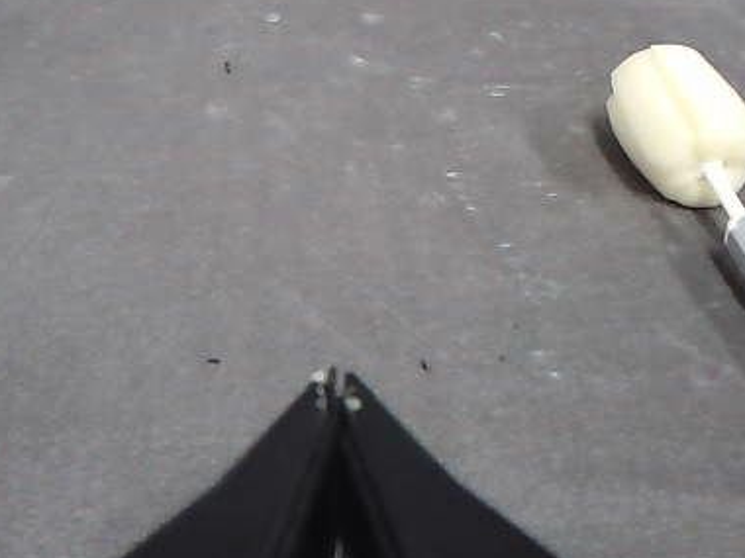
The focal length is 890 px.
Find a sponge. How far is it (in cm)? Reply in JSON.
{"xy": [677, 116], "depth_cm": 39.1}
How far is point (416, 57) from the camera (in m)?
0.533
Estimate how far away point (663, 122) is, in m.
0.394
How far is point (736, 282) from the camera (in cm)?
35.9
